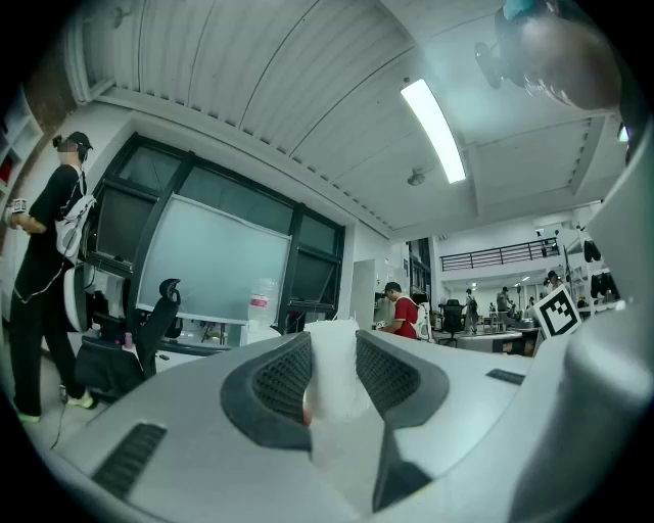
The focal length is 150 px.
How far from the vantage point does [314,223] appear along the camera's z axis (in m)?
2.57

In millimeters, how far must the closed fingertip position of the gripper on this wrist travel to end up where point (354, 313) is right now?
2195

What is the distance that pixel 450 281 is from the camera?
22.907 ft

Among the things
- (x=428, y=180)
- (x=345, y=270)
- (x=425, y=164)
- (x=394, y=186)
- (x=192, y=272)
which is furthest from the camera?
(x=345, y=270)

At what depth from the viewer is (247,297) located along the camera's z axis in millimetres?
1673

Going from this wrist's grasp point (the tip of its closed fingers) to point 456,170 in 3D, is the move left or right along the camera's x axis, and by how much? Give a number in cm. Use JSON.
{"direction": "right", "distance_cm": 128.6}

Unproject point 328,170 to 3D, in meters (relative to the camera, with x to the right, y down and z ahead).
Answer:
(0.003, -1.224, 1.937)

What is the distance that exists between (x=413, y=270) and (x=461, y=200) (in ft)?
11.92

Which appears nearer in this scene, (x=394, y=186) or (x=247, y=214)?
(x=247, y=214)

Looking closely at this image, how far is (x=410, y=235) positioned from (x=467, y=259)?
626.8 centimetres

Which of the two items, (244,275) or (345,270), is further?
(345,270)

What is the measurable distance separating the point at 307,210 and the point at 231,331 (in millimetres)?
1992

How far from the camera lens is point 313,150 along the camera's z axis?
1646 mm

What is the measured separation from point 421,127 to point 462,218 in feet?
6.52

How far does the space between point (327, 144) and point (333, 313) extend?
7.689ft

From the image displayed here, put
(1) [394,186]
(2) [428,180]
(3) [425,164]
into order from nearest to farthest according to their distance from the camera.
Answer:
(3) [425,164]
(2) [428,180]
(1) [394,186]

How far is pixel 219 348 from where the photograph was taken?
140.0 centimetres

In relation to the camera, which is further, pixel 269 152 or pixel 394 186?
pixel 394 186

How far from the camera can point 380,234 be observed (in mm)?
3197

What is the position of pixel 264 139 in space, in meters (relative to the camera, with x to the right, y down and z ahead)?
(-0.763, -1.434, 1.490)

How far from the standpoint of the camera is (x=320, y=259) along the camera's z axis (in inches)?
95.40

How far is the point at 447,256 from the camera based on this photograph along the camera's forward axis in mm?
7081

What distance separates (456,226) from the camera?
234.7cm

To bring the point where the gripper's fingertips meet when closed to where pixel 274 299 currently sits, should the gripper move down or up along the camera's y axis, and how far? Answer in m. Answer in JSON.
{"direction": "down", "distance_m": 0.309}

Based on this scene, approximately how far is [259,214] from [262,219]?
8.1cm

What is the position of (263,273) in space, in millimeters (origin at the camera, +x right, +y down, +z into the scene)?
(-810, 170, 1835)

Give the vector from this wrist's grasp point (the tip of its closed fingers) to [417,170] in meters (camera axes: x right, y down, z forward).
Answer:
(0.958, -1.027, 1.295)
